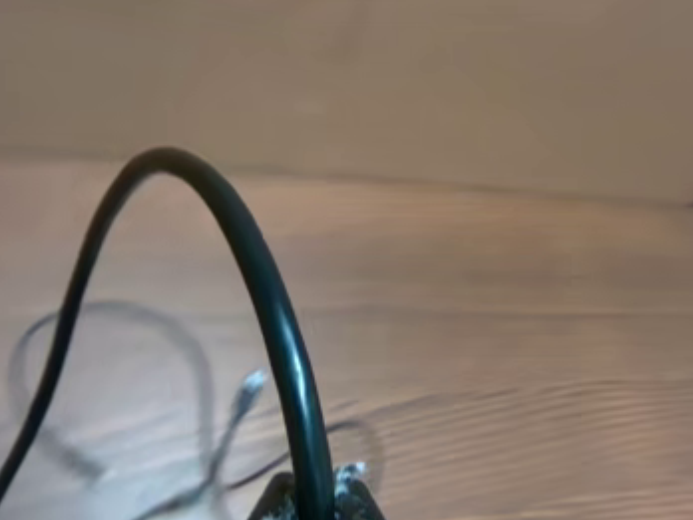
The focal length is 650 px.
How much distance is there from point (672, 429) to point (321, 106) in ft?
1.843

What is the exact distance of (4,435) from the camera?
0.487 m

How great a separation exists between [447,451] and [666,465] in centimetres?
29.3

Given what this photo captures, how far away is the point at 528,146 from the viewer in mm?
763

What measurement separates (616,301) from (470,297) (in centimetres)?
22.5

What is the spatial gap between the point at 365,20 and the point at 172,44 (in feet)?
0.520

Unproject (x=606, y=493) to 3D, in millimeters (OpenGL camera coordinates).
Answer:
(279, -251, -693)

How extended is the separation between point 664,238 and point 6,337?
0.851 metres

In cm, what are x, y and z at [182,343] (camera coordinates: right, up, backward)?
(-14.9, -7.6, -58.1)

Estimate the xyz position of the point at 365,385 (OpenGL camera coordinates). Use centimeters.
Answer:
(1.8, -12.4, -63.6)

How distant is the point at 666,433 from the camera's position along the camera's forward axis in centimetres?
76.9

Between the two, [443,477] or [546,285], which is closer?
[443,477]

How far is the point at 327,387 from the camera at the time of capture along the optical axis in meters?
0.618

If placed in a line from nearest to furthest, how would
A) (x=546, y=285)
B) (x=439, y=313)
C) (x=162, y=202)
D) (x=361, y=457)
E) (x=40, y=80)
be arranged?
(x=40, y=80) < (x=361, y=457) < (x=162, y=202) < (x=439, y=313) < (x=546, y=285)

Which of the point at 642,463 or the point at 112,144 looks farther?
the point at 642,463

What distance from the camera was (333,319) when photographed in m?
0.657

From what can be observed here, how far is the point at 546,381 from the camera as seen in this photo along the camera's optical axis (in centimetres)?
73.1

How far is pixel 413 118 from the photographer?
672mm

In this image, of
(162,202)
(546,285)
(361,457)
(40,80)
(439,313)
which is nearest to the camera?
(40,80)

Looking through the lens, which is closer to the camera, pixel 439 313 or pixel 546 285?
pixel 439 313

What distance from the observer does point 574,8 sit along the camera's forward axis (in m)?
0.572

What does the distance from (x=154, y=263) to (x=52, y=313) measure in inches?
4.02

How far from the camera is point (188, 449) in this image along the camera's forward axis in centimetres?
53.9
